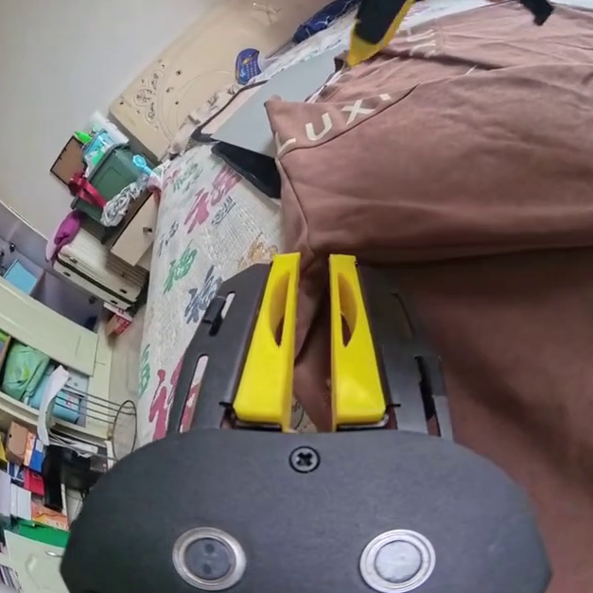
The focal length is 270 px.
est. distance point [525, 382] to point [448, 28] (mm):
464
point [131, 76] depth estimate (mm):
1176
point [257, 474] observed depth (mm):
50
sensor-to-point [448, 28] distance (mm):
215
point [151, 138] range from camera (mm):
1434
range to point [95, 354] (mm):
1800
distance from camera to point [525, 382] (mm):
89
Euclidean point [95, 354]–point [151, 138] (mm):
1696
